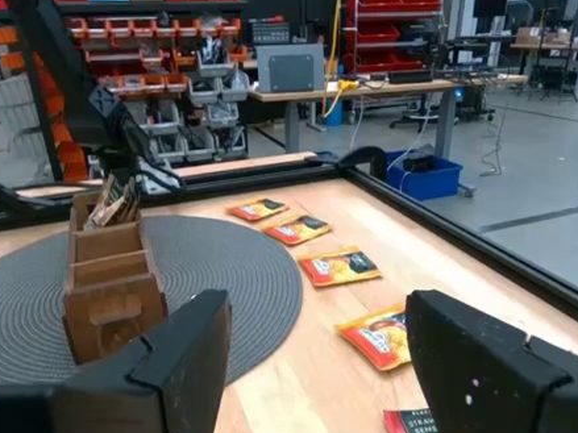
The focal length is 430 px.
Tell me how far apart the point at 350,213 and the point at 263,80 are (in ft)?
5.66

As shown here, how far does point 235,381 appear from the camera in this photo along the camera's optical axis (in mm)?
318

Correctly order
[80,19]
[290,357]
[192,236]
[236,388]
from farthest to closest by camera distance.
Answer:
[80,19] → [192,236] → [290,357] → [236,388]

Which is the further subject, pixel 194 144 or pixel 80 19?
pixel 194 144

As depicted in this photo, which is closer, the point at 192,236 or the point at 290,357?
the point at 290,357

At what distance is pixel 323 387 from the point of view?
0.31 meters

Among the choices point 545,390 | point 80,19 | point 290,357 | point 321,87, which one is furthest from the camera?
point 321,87

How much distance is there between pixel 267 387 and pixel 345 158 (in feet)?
1.61

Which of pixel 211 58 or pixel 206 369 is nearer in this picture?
pixel 206 369

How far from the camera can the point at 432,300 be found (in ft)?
0.30

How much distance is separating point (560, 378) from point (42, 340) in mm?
402

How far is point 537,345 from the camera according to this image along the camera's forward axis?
2.81 inches

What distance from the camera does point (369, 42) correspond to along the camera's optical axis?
3337mm

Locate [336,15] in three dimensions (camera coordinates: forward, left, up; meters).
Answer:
(3.294, -0.360, 1.544)

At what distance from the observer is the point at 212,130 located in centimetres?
221.3

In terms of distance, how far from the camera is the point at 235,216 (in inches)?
23.79

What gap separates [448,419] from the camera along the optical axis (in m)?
0.08

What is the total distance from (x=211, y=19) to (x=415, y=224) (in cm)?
181.4

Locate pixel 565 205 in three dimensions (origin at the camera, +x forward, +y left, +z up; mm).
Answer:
(2562, -1643, 62)

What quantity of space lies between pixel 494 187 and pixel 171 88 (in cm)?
213.9

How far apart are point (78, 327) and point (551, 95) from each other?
6322mm

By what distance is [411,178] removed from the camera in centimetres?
257.1

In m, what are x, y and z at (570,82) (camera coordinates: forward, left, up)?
(5.052, -3.288, 1.567)
